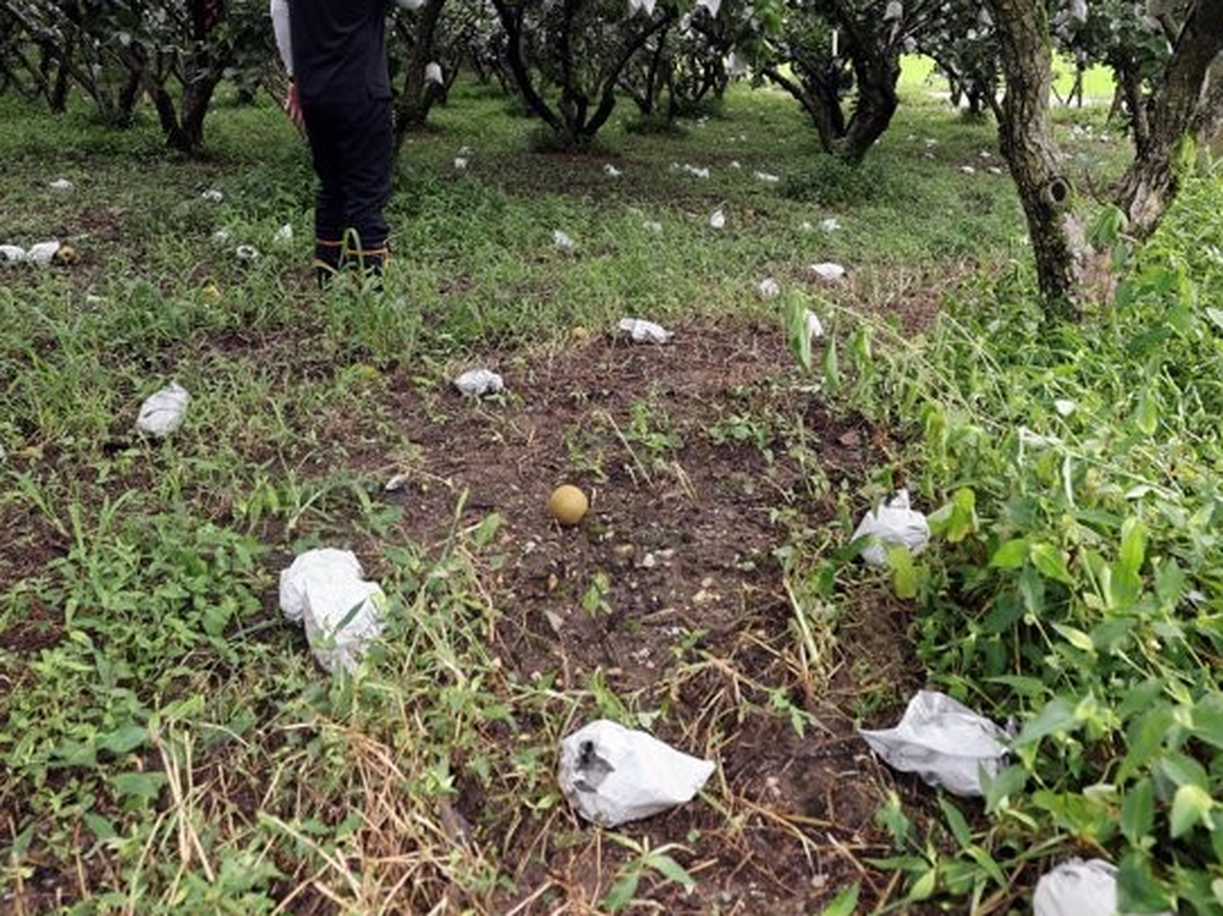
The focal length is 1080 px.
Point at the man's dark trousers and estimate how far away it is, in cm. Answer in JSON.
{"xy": [350, 181], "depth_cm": 435.5}
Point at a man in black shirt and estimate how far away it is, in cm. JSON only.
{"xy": [346, 48], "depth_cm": 411.1}
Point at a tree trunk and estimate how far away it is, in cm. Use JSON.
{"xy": [1018, 57], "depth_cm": 333.3}
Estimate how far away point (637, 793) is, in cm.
189.3
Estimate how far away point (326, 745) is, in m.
1.989
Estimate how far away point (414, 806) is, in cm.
190.0
